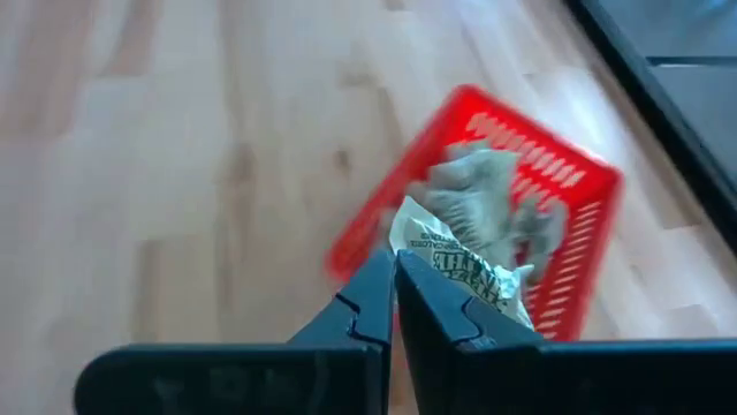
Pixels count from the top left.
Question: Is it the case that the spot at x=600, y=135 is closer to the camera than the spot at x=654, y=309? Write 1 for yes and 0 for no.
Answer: 0

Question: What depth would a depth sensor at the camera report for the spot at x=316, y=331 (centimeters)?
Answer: 6

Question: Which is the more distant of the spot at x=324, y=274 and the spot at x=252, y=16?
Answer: spot at x=252, y=16

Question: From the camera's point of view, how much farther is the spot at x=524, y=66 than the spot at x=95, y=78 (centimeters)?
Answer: 9

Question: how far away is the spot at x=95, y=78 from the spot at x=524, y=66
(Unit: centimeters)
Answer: 35

